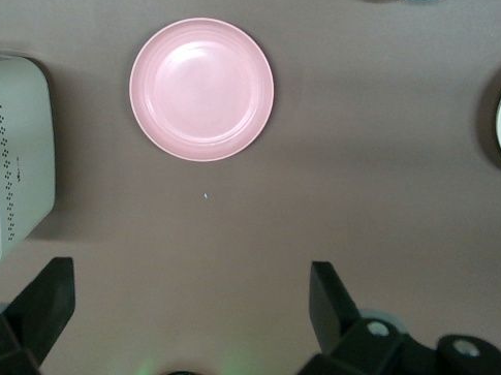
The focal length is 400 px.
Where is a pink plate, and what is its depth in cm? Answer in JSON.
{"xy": [201, 88], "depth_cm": 56.6}
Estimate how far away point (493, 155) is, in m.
0.58
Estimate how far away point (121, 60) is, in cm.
56.4
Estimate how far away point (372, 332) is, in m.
0.10
